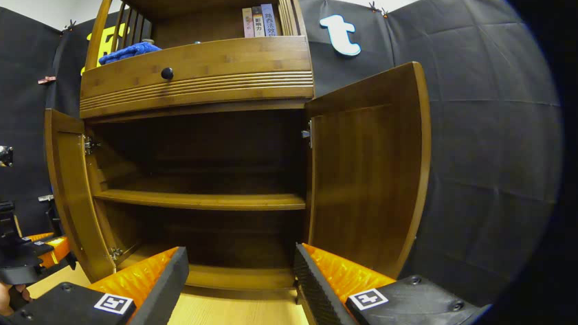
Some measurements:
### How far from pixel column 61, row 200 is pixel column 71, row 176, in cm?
around 7.8 cm

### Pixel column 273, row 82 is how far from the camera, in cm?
around 39.2 cm

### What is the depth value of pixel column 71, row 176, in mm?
around 305 mm

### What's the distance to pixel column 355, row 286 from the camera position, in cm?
around 9.4 cm

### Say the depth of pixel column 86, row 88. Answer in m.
around 0.329 m

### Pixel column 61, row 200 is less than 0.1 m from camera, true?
no

